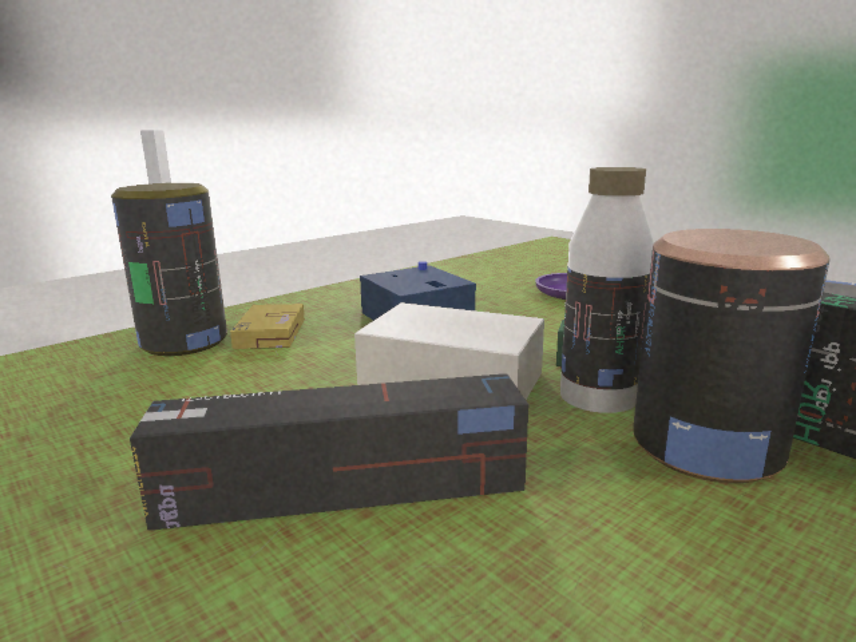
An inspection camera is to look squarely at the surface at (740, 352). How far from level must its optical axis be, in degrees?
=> 0 deg
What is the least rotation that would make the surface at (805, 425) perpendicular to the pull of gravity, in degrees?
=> 90 deg
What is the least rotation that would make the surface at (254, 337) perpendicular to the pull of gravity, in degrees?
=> 89 deg
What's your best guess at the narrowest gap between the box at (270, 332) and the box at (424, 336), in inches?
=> 3.4in
